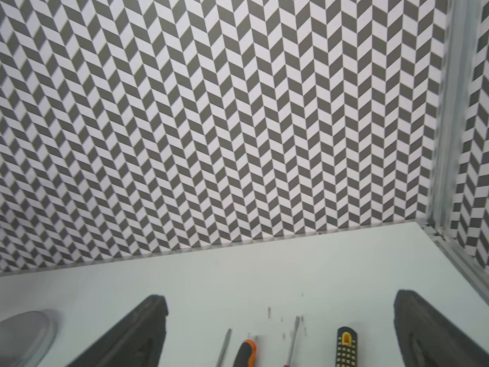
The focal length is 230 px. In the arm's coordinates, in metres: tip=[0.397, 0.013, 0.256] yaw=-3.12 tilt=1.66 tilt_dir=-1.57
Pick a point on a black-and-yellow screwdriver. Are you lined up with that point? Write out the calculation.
Black-and-yellow screwdriver: pixel (346, 347)
Spot straight below the gripper: below the picture
Offset right in the picture ≈ 0.055 m
Offset up in the picture ≈ 0.115 m
Picture right, in the arm's axes = (cos(yaw), sin(yaw)) = (cos(-3.12), sin(-3.12)) = (-1.000, -0.022)
Picture up, in the arm's axes = (-sin(yaw), cos(yaw)) = (0.022, -1.000)
Move = offset right * picture right + offset up * picture up = 0.055 * (-1.000, -0.022) + 0.115 * (0.022, -1.000) = (-0.052, -0.116) m
New position = tip + move = (0.397, 0.013) + (-0.052, -0.116) = (0.345, -0.103) m
Distance to move = sqrt((-0.052)^2 + (-0.116)^2) = 0.127 m
Lined up (within 0.02 m)? 0.127 >= 0.02, so no
